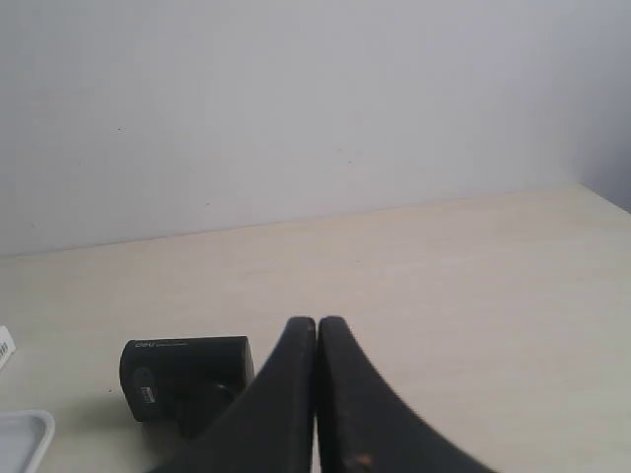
How much more distant than the surface at x=472, y=371 is the surface at x=258, y=100, in cm? Roughly is fine. Leave out the unit.

20

Please estimate how far the tray located at x=22, y=439 lies from the surface at x=419, y=219. Measure in cm. Roughly is fine. Leave out the unit.

49

Measure how far the surface at x=472, y=371 and the surface at x=258, y=100 are from each other. Measure in cm. Roughly is fine. Leave out the unit.

39

Estimate the real-world distance between the surface at x=539, y=404 and the surface at x=335, y=129. Measure in cm. Roughly is fine. Leave out the unit.

39

